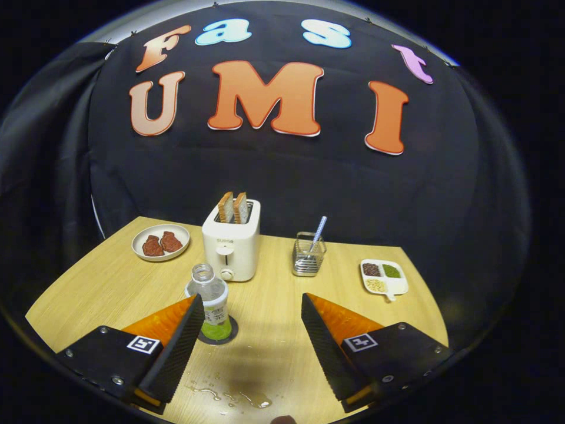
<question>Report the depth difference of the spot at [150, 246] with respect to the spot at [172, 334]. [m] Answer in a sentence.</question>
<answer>I'd say 0.39 m.</answer>
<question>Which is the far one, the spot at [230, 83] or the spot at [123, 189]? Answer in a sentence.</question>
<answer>I'd go with the spot at [123, 189].</answer>
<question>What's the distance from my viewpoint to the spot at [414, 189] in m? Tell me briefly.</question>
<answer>Somewhere near 0.55 m.</answer>
